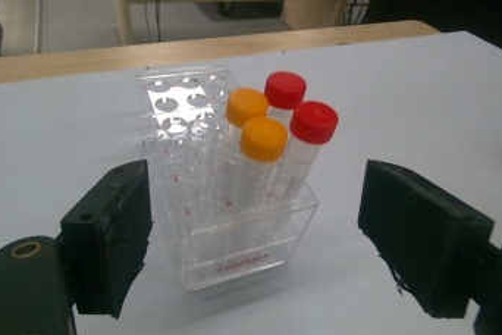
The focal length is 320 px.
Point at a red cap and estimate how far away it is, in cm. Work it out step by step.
Location: (314, 118)
Opposite edges: (293, 113), (334, 131)
Span in the image = √((334 - 293)² + (131 - 113)²) = 45 px
True span ≈ 2.0 cm
Distance = focal length · true span / span in the image = 320 · 2.0 / 45 = 14.2 cm
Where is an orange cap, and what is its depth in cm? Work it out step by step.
Location: (264, 134)
Opposite edges: (243, 134), (286, 145)
Span in the image = √((286 - 243)² + (145 - 134)²) = 44 px
True span ≈ 2.0 cm
Distance = focal length · true span / span in the image = 320 · 2.0 / 44 = 14.5 cm
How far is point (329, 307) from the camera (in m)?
0.215
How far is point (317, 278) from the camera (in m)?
0.229
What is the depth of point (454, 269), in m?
0.069
